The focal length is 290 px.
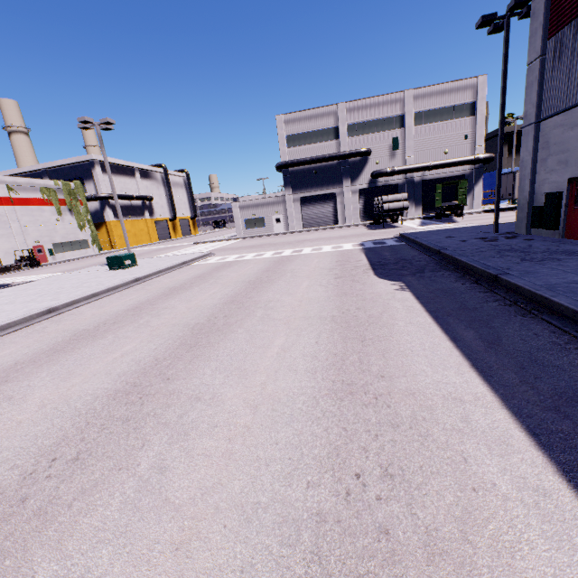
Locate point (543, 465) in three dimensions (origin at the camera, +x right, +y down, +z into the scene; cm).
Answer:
(245, 170, 279)

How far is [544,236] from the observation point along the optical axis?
42.6ft

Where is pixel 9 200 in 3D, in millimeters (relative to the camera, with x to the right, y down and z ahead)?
(-34093, -10740, 35250)

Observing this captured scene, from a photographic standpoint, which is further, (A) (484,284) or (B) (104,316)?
(B) (104,316)

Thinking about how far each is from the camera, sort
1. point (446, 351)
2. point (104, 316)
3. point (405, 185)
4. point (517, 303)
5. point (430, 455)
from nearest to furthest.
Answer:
point (430, 455) → point (446, 351) → point (517, 303) → point (104, 316) → point (405, 185)

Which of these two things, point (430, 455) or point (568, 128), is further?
point (568, 128)

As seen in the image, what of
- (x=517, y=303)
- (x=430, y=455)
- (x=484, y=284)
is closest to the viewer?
(x=430, y=455)

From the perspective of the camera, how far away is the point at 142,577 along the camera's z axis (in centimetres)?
229

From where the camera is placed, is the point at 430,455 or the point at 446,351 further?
the point at 446,351

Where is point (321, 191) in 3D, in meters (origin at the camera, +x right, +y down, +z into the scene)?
(4.40, -13.33, 39.69)

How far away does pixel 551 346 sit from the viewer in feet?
15.7

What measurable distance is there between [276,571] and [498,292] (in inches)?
306

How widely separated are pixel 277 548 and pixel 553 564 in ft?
6.59

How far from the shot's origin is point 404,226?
29.3 m

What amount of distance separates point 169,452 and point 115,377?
2789 mm

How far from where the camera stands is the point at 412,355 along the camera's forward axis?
16.5ft

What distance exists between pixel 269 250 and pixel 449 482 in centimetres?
2108

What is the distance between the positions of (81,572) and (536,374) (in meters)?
5.63

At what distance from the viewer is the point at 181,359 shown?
19.6 feet

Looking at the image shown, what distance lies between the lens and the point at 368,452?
319 centimetres

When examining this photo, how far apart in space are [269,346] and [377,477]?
3523 millimetres

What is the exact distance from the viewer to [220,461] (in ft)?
10.8

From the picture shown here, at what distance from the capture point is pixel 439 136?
117 ft
